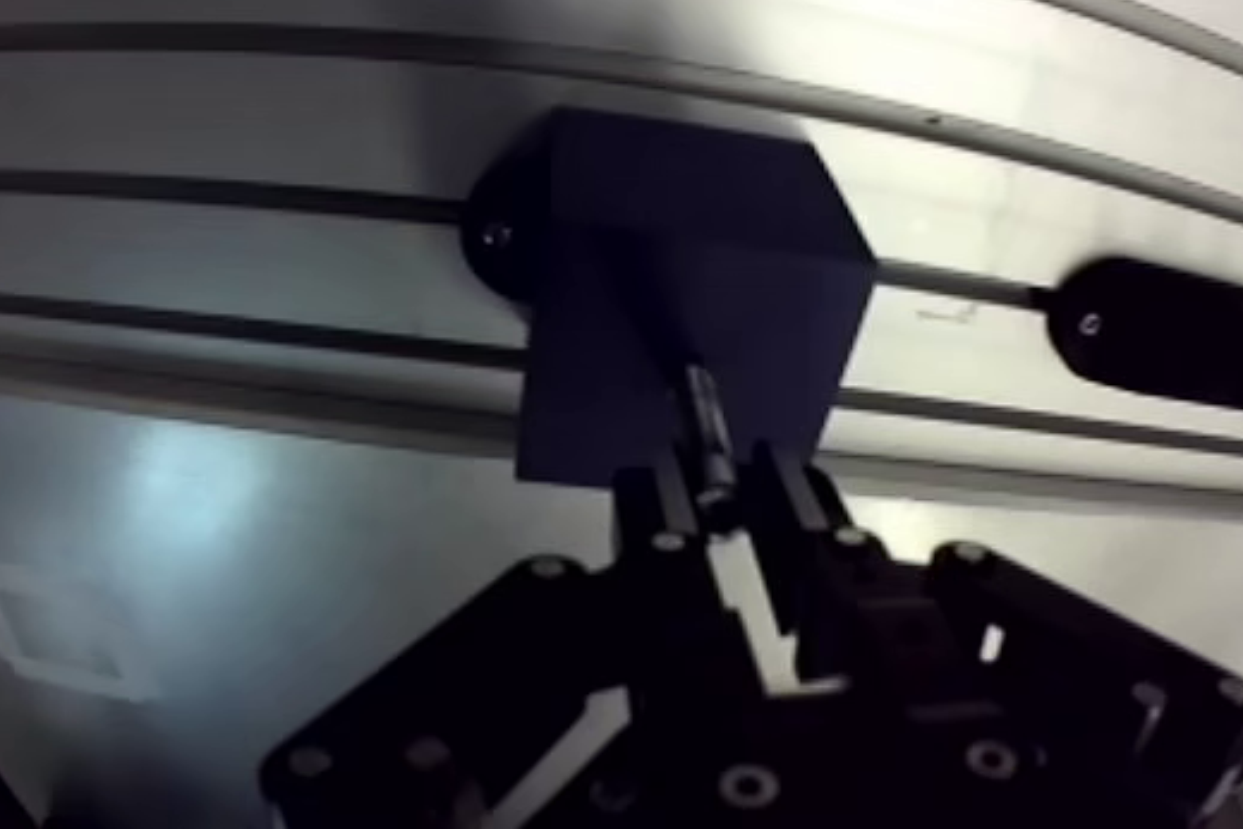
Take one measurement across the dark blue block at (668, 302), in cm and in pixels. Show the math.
Physical span ≈ 7.4 cm
Endpoints: (534, 295), (861, 314)
Span in the image = √((861 − 534)² + (314 − 295)²) = 328 px
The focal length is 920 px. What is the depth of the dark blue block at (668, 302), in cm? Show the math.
Depth = focal length × physical span / span in the image = 920 × 7.4 / 328 = 20.8 cm
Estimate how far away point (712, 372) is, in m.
0.211
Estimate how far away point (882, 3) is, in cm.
22.0
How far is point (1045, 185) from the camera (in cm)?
25.0
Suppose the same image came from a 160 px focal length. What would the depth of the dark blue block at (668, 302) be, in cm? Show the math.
Depth = focal length × physical span / span in the image = 160 × 7.4 / 328 = 3.6 cm
